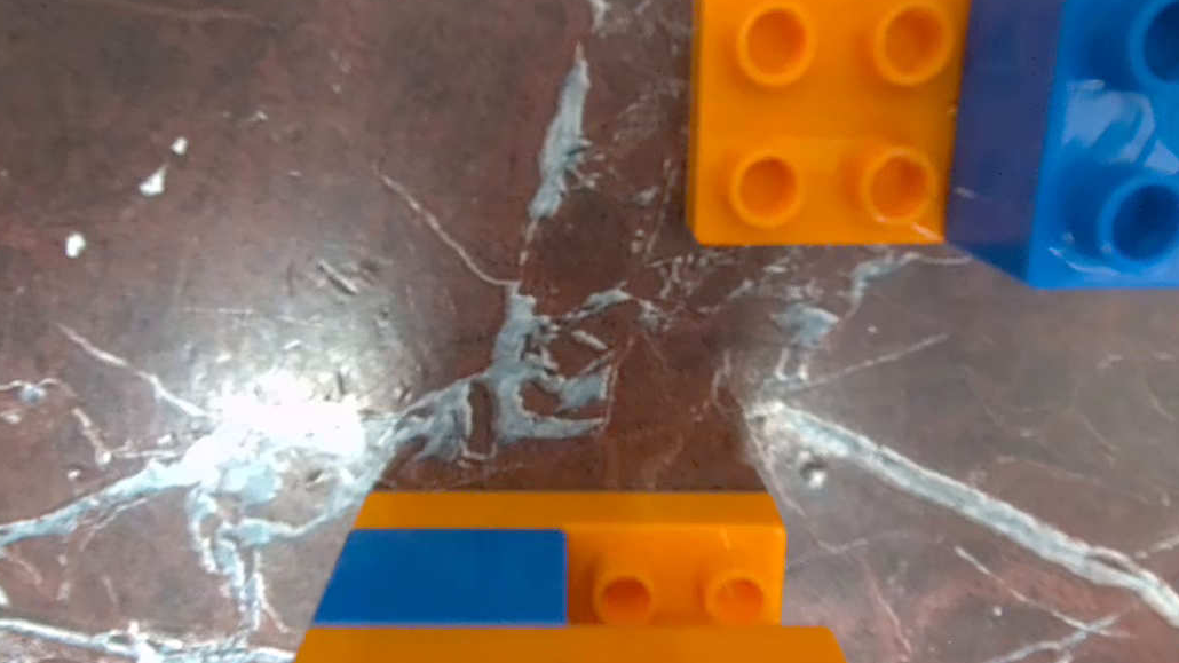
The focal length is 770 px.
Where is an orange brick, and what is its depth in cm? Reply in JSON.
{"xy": [828, 54], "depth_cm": 9.4}
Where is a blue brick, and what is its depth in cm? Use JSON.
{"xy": [1164, 78], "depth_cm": 7.4}
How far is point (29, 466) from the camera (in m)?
0.122
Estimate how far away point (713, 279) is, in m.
0.113
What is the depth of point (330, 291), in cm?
11.4
